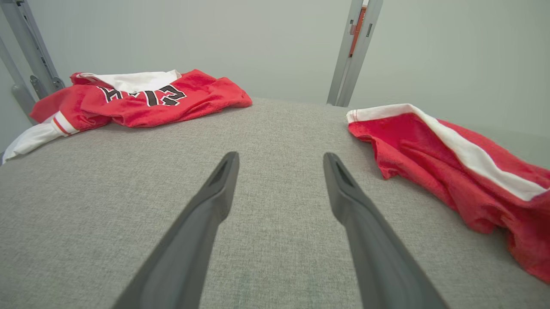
[request] Which is farther out, pixel <77, 81> or pixel <100, 60>?
[reply] Pixel <100, 60>.
[request] What distance separates pixel <108, 21> from the camera? A rough figure will do.
[reply] 61 centimetres.
[request] Give the depth of pixel <345, 136> relative to the camera. A rough figure will do.
[reply] 31 centimetres.
[request] How far back from the lens is pixel <474, 154>? A rough figure will do.
[reply] 20 centimetres.
[request] I want to know how far pixel <315, 92> is from the camera. A rough figure will do.
[reply] 71 centimetres.
